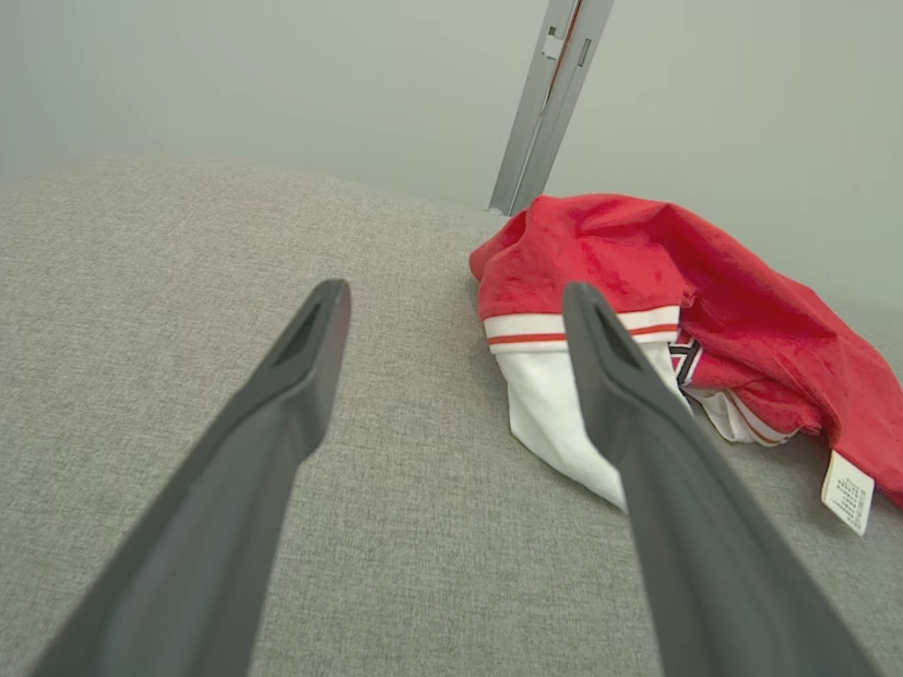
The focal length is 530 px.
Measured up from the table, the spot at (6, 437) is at 0.0 in.
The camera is 8.0 in above the table.
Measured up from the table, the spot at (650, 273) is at 3.0 in.
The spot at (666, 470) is 5.9 in above the table.
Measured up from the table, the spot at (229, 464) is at 5.5 in.
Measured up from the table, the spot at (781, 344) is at 2.2 in.
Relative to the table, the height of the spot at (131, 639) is 5.5 in.
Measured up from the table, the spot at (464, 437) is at 0.0 in.
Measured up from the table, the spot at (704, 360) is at 1.3 in.
